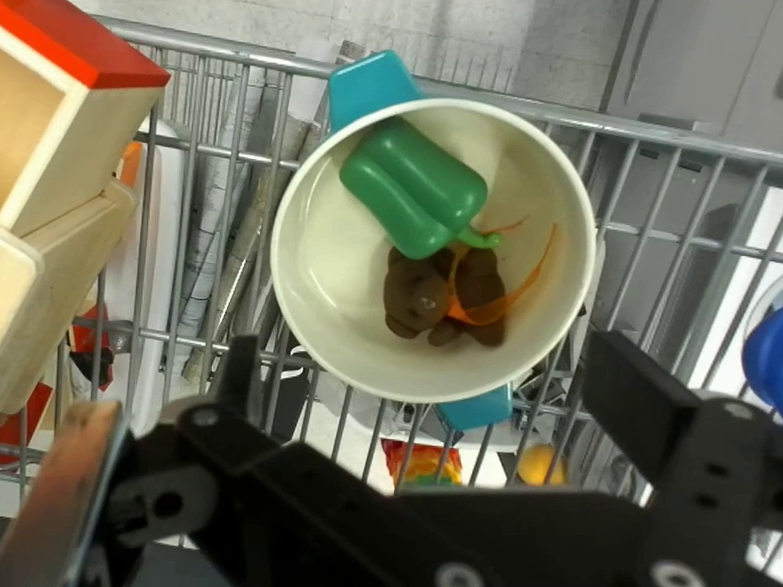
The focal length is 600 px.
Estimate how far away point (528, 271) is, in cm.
26.4
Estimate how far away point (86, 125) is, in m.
0.201
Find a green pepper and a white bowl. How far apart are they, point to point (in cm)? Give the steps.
Green pepper: at (418, 188), depth ~ 24.1 cm
White bowl: at (331, 243), depth ~ 25.9 cm
Difference in the image plane ~ 4.0 cm
Depth difference = 25.9 - 24.1 = 1.8 cm
Straight-line distance = sqrt(difference in the image plane**2 + depth difference**2) = sqrt(4.0**2 + 1.8**2) = 4.4 cm
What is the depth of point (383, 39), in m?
0.905
